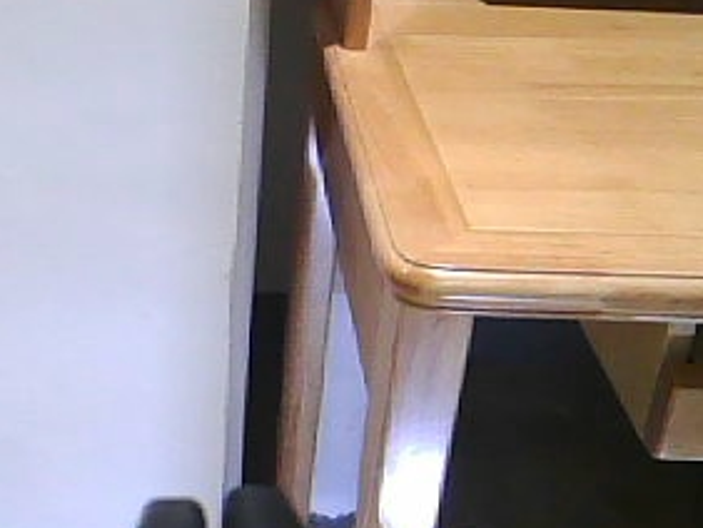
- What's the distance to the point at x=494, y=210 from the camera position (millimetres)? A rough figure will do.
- Depth: 642 millimetres.
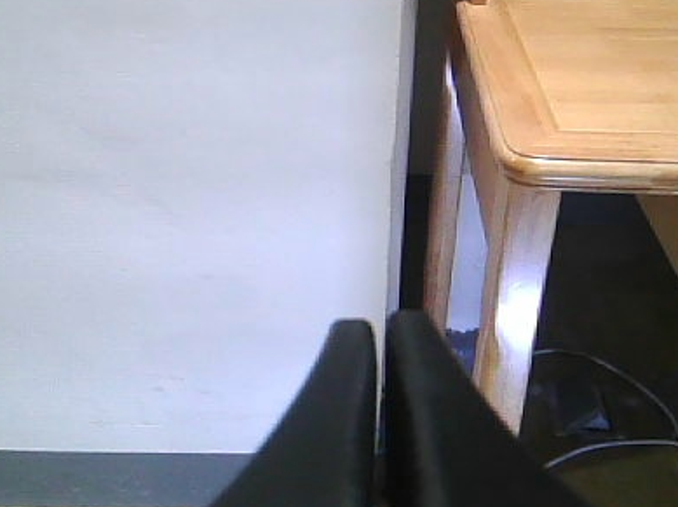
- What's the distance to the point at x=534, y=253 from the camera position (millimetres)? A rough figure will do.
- Depth: 633 millimetres.
